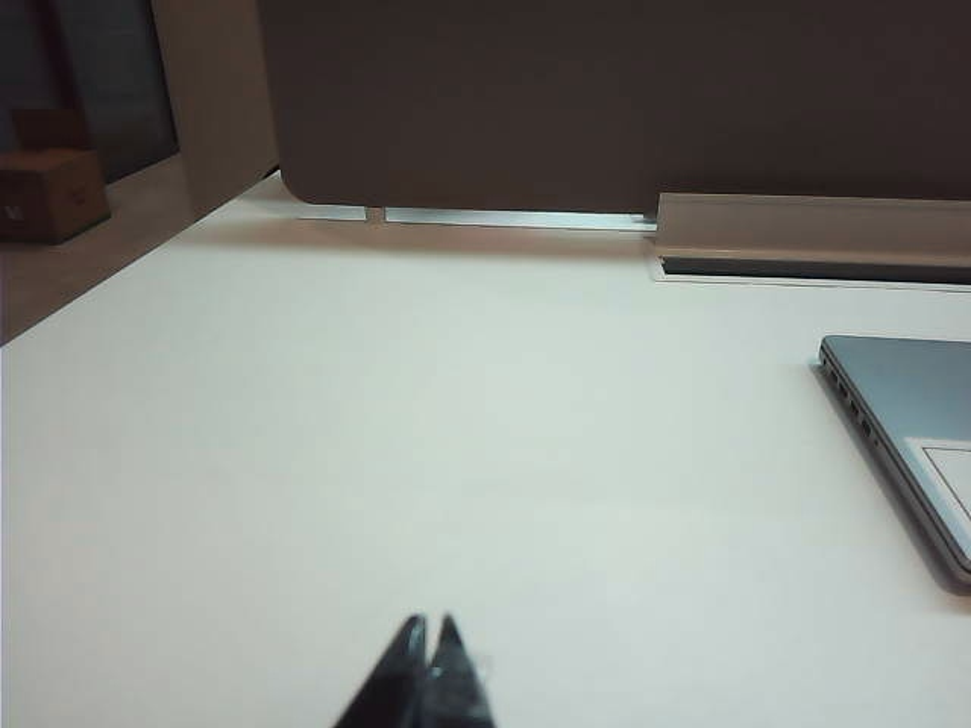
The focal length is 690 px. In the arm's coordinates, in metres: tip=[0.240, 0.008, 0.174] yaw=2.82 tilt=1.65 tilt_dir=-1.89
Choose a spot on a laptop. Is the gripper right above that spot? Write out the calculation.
Laptop: pixel (901, 387)
Going straight down, the gripper lands: below the picture
Error right in the picture ≈ 0.256 m
Error up in the picture ≈ 0.317 m
Picture right, in the arm's axes = (cos(yaw), sin(yaw)) = (cos(2.82), sin(2.82)) = (-0.949, 0.316)
Picture up, in the arm's axes = (-sin(yaw), cos(yaw)) = (-0.316, -0.949)
Move = error right × picture right + error up × picture up = 0.256 × (-0.949, 0.316) + 0.317 × (-0.316, -0.949) = (-0.343, -0.220) m
Goal = tip + move = (0.240, 0.008) + (-0.343, -0.220) = (-0.103, -0.212) m
Length of the move = √((-0.343)² + (-0.220)²) = 0.407 m
Lined up (within 0.02 m)? 0.407 ≥ 0.02, so no
